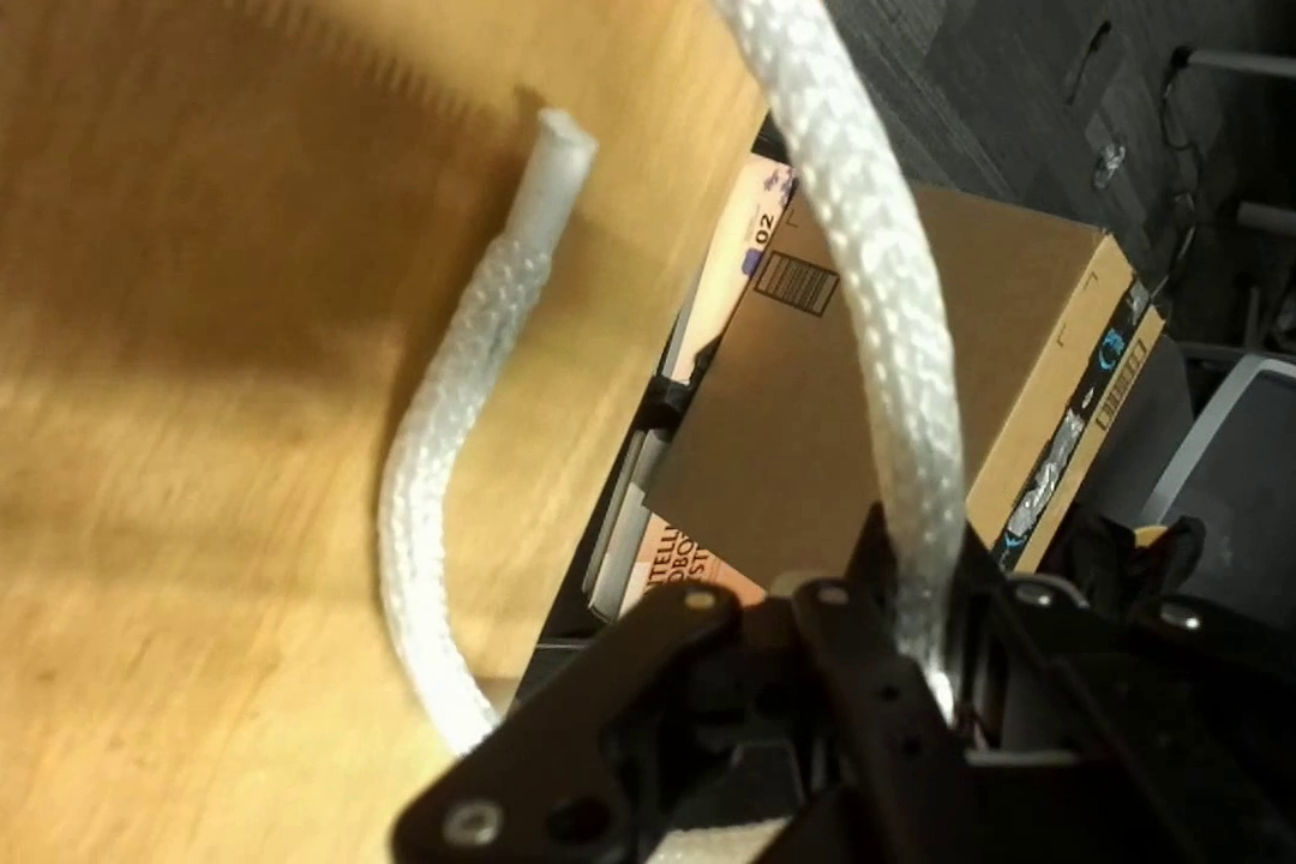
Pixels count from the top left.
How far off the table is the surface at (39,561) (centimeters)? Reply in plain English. Measured up from the table, the surface at (39,561) is at 0.0 centimeters.
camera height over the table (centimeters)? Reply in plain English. The lens's height over the table is 16.9 centimeters.
